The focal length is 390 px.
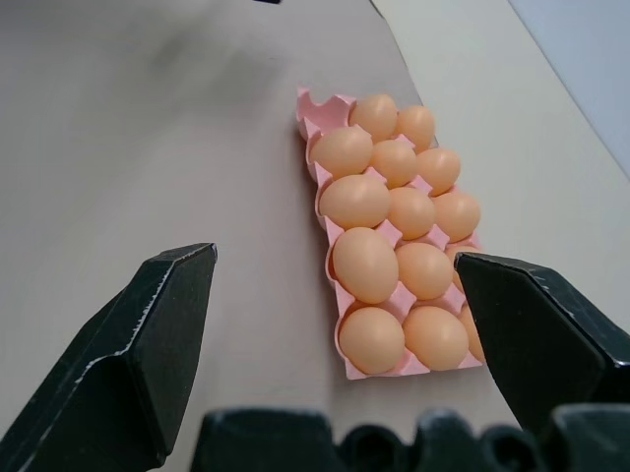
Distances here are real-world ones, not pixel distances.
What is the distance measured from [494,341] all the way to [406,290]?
166 mm

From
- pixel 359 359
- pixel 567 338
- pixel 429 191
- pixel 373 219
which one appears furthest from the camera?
pixel 429 191

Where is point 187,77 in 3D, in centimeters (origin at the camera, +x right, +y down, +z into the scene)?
(-9.7, -12.5, 30.4)

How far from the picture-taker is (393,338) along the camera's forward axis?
22.1 centimetres

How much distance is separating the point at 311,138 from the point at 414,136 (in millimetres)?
104

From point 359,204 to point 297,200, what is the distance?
59 millimetres

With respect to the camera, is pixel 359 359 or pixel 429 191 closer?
pixel 359 359

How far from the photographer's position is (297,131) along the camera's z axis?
1.084 feet

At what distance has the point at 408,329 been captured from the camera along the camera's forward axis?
0.24 meters

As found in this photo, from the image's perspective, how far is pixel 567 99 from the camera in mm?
627

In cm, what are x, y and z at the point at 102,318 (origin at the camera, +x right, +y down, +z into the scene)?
(-3.3, 1.3, 6.2)

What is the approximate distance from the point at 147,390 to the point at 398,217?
0.773 feet

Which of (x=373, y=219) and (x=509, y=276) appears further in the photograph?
(x=373, y=219)

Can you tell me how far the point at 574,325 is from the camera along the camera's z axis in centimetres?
6.2

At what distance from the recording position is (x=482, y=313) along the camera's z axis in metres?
0.09

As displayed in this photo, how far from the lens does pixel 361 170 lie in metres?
0.29

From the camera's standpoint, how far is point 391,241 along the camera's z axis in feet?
0.87

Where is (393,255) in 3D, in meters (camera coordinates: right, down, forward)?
(0.052, 0.012, 0.244)

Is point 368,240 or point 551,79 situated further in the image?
point 551,79

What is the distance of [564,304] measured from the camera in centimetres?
6.6

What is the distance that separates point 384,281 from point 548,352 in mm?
167

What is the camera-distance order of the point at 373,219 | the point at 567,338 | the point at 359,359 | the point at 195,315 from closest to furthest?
the point at 567,338
the point at 195,315
the point at 359,359
the point at 373,219

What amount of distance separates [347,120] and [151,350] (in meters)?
0.30
